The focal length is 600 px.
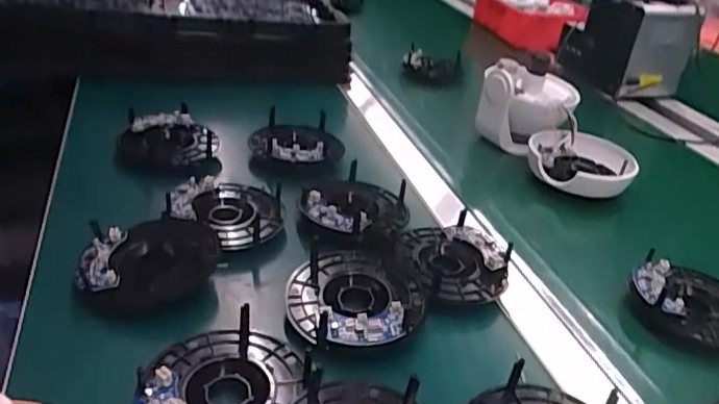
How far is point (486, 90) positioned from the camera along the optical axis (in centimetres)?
77.5

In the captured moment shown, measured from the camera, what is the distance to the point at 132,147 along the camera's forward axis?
623mm

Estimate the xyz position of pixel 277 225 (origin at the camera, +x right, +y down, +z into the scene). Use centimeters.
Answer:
(-7.0, 2.0, 51.6)

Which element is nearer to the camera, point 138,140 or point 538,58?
point 138,140

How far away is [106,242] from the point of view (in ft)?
1.49

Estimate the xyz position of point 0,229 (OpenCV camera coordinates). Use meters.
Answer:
(-0.609, 0.047, 1.019)

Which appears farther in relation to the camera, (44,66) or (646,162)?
(646,162)

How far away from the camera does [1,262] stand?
105.8 cm

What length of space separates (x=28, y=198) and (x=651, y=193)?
3.473ft

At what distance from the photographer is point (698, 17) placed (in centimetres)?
99.5

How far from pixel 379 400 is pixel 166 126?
0.40 metres

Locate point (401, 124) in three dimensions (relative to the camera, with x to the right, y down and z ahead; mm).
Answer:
(55, -102, 786)

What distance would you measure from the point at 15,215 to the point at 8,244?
2.63 inches

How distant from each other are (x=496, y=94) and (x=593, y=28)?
46.8cm

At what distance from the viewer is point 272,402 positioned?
350 millimetres

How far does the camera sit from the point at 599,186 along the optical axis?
2.129 feet

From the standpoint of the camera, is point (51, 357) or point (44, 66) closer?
point (51, 357)

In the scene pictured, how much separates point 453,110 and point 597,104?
0.838 ft

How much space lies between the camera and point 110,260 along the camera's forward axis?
0.44m

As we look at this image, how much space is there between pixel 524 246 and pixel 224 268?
0.907ft

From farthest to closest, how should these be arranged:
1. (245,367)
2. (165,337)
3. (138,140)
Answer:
1. (138,140)
2. (165,337)
3. (245,367)

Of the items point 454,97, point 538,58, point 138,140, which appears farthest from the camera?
point 454,97

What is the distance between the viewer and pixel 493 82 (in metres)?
0.76
